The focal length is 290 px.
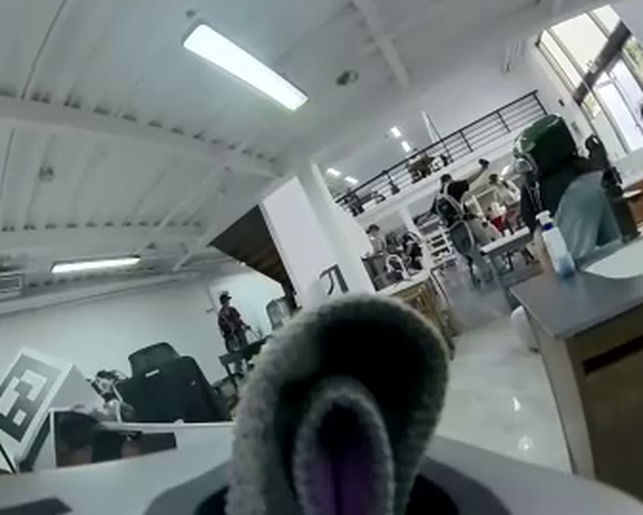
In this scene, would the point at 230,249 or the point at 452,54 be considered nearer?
the point at 452,54

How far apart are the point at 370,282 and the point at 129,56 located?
10.481 feet

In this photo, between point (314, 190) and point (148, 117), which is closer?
point (148, 117)

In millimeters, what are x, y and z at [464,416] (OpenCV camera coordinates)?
(856, 947, 1468)

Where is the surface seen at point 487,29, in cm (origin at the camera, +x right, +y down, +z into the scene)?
(177.7, -255.6, 248.4)

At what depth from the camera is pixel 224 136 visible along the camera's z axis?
9.517 ft

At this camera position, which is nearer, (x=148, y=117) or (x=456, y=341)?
(x=148, y=117)

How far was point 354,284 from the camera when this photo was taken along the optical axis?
3.389m

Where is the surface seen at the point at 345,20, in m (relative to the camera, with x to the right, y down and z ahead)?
(0.176, -1.958, 2.032)

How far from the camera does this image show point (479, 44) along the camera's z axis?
2560 mm

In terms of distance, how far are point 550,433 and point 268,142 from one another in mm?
3633

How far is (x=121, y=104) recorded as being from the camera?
1.875 m

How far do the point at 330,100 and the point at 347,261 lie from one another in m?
1.853

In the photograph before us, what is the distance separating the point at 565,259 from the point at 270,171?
349.5 centimetres

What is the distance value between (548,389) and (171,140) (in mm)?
3390

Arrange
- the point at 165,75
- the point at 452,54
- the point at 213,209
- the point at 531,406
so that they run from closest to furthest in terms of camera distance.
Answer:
the point at 531,406 → the point at 165,75 → the point at 452,54 → the point at 213,209

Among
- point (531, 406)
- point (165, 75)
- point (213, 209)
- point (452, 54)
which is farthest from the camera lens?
point (213, 209)

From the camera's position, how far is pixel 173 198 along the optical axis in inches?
137.44

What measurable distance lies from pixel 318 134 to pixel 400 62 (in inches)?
51.04

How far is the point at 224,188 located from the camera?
3880 mm

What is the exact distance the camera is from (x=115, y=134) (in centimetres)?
190.6

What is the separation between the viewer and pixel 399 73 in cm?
273.0

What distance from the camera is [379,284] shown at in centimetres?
386.2
